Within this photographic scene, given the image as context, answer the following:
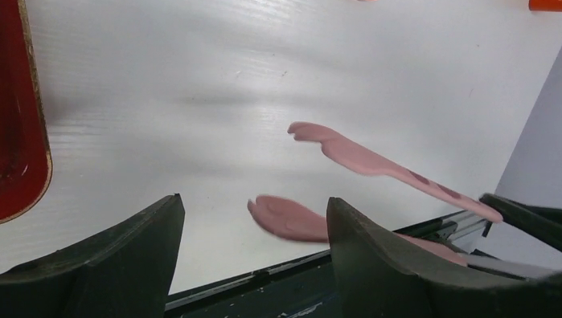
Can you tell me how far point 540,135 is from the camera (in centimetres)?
72.0

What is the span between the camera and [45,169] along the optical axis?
17.8 cm

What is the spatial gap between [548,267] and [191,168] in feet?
2.629

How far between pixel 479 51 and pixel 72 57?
47.6 centimetres

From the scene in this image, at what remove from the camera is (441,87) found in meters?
0.439

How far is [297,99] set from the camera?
293 mm

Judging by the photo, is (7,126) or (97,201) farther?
(97,201)

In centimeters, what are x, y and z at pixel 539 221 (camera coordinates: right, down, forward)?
(13.3, 3.2, 18.3)

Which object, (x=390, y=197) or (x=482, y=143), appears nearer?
(x=390, y=197)

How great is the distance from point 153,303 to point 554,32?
2.484 ft

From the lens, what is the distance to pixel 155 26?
0.201 metres

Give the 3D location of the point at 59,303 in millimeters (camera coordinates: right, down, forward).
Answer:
(-39, 25, 59)

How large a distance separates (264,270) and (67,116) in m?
0.241

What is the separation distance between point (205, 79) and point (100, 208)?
10.9 cm

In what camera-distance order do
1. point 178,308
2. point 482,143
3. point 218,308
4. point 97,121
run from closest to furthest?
point 97,121 → point 178,308 → point 218,308 → point 482,143

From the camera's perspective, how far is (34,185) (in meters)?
0.178

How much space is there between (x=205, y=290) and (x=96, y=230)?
127 mm

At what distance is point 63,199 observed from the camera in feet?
0.666

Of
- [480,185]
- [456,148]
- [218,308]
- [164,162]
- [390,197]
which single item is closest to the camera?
[164,162]

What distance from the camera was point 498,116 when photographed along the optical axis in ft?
1.951

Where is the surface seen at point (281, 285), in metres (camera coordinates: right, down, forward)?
(0.000, 0.140, 0.383)

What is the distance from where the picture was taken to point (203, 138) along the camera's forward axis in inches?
9.81

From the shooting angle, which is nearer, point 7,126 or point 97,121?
point 7,126
